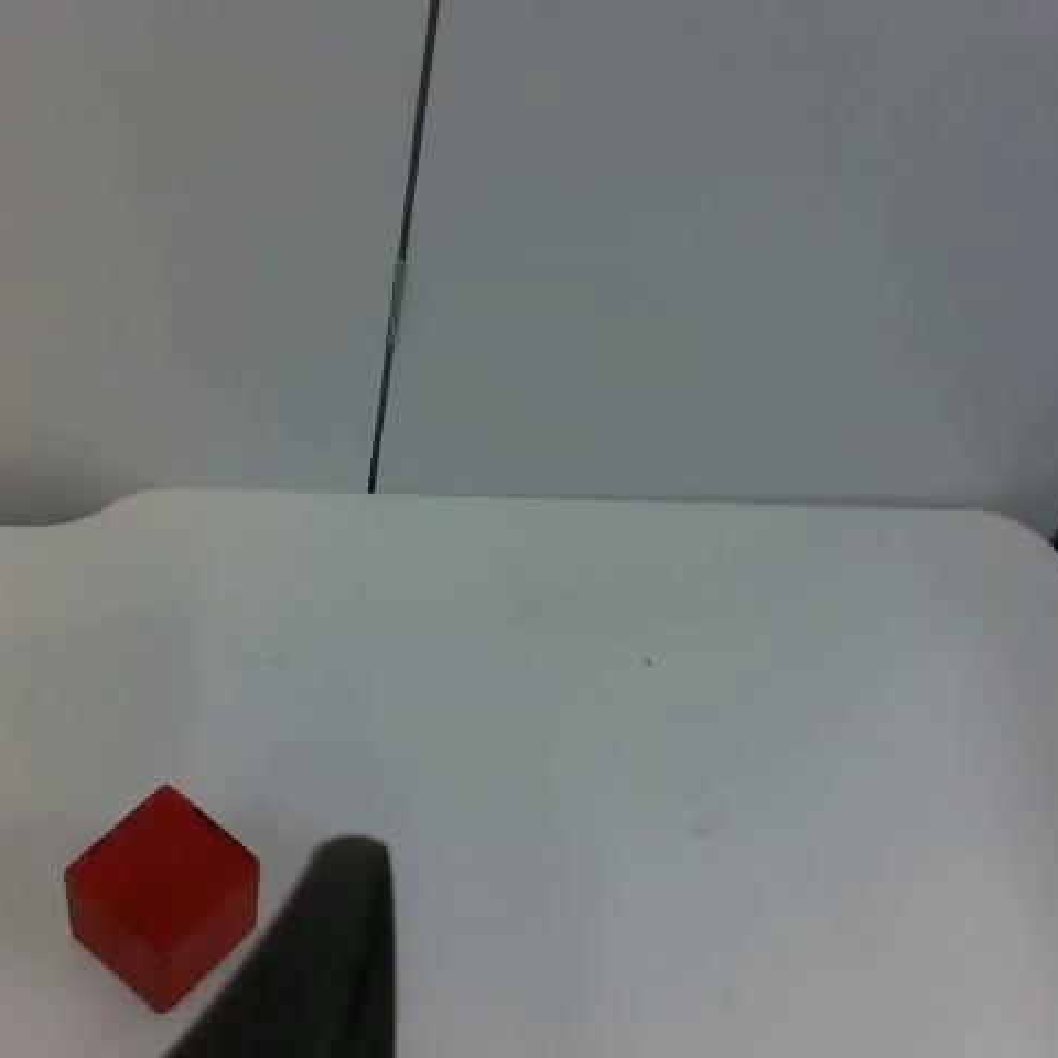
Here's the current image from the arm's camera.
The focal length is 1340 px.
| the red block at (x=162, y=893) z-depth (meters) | 0.47 |
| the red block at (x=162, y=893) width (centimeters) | 6 |
